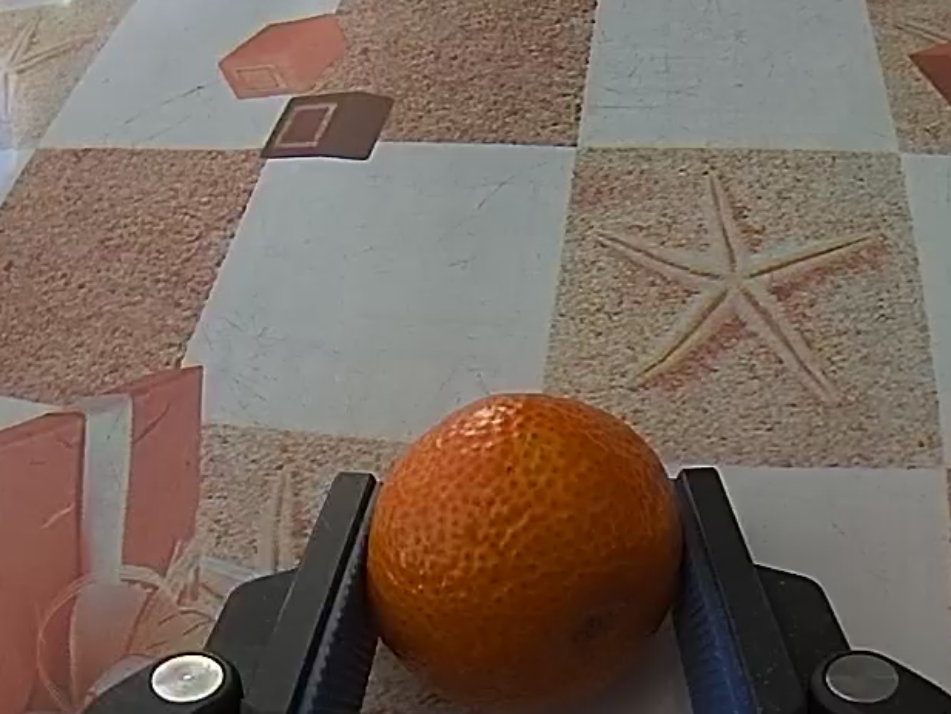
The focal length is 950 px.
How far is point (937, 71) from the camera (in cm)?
18.3
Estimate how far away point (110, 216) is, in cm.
18.4
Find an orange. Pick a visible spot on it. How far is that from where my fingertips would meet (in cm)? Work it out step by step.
Where the fingertips would meet: at (534, 517), depth ~ 12.9 cm
Orange: at (529, 518), depth ~ 9.3 cm
Forward = object depth - fingertip depth = 9.3 - 12.9 = -3.6 cm
Right of the fingertips ~ -0.1 cm
Down from the fingertips ~ -1.0 cm
Total distance = sqrt(forward**2 + right**2 + down**2) = sqrt((-3.6)**2 + (-0.1)**2 + (-1.0)**2) = 3.7 cm
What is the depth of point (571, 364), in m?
0.147
